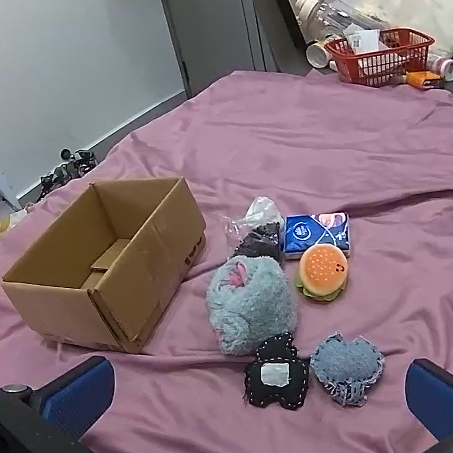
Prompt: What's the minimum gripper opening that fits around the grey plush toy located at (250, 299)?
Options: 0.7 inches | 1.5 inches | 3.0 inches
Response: 3.0 inches

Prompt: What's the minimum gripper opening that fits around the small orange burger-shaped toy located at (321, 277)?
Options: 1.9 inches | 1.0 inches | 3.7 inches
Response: 1.9 inches

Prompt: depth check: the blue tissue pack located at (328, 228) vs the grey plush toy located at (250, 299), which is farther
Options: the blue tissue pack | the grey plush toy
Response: the blue tissue pack

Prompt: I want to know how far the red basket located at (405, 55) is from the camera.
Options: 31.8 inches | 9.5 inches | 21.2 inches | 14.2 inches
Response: 31.8 inches

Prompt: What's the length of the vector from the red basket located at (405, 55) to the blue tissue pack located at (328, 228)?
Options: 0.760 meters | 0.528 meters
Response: 0.528 meters

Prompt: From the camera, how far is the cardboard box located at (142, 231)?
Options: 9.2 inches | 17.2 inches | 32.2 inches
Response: 17.2 inches

